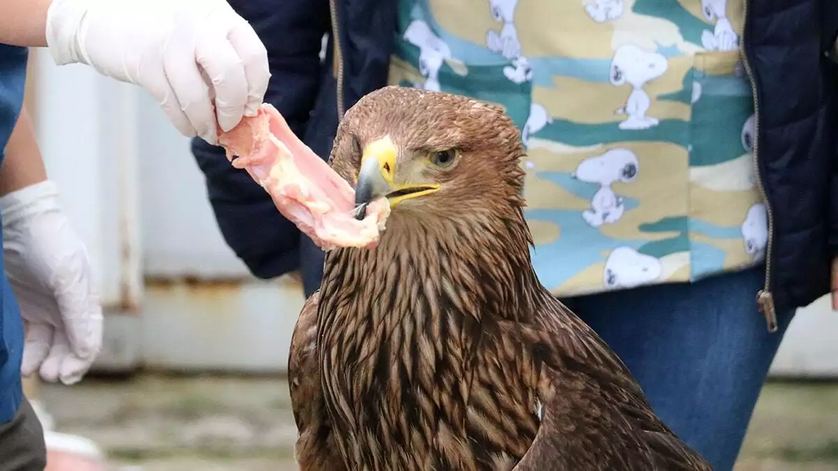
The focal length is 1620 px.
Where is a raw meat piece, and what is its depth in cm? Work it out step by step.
Position in the image: (302, 182)
Edges: (236, 126), (373, 245)
Apparent size = √((373 - 236)² + (245 - 126)²) = 181 px
Physical size ≈ 12.0 cm
Distance from the camera = focal length × physical size / apparent size = 1620 × 12.0 / 181 = 107.4 cm
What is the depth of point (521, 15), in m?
1.34
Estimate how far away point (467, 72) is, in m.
1.35
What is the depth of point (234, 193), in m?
1.50
